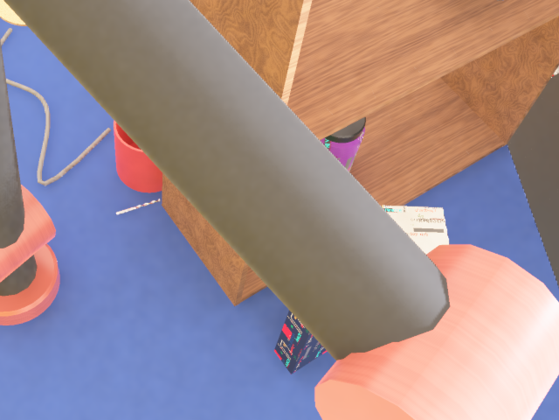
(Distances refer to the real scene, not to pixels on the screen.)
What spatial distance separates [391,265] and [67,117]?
2.745ft

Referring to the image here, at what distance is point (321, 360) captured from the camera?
0.953m

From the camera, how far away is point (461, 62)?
80.9 centimetres

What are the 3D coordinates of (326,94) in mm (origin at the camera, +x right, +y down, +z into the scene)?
(46, -114, 759)

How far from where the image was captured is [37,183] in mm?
1026

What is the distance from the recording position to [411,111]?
1.175 metres

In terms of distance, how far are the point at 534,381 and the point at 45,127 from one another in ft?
2.847

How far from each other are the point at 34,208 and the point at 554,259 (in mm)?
1021

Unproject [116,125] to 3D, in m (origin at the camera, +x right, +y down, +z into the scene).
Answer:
(-0.212, -0.110, 0.991)

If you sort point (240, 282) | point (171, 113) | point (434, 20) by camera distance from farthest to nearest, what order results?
point (240, 282)
point (434, 20)
point (171, 113)

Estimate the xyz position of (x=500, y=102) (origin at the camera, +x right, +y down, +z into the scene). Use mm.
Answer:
(327, -158, 1137)

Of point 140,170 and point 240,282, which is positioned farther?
point 140,170

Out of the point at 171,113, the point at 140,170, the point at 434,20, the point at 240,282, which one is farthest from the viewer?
the point at 140,170

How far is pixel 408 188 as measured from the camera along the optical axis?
43.22 inches

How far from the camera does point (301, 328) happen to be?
840 mm

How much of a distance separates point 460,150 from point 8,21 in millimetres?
715

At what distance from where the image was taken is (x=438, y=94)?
120.2cm

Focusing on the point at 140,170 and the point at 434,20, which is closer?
the point at 434,20

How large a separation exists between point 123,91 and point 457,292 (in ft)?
0.591

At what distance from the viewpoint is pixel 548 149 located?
4.805 ft

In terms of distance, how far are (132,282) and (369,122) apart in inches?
17.01

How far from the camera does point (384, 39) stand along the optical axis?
31.92 inches
